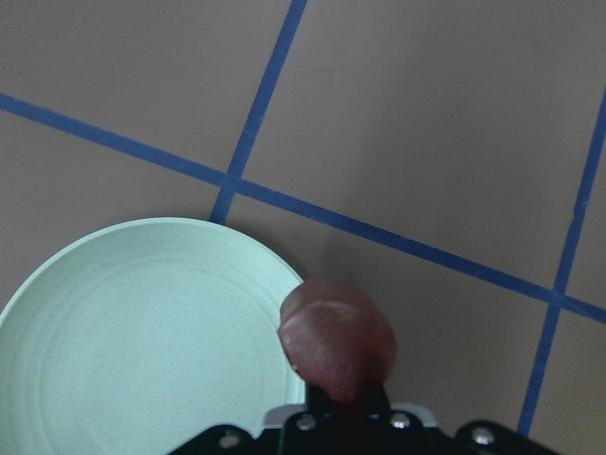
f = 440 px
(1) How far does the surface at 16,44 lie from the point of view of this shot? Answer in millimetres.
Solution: Around 276 mm
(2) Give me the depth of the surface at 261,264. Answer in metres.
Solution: Around 0.270 m
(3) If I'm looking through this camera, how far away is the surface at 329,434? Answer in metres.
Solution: Around 0.113 m
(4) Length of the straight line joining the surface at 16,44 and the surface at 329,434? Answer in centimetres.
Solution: Around 30.3 cm
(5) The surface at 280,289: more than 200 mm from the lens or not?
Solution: Yes
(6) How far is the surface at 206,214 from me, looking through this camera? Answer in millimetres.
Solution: Around 284 mm
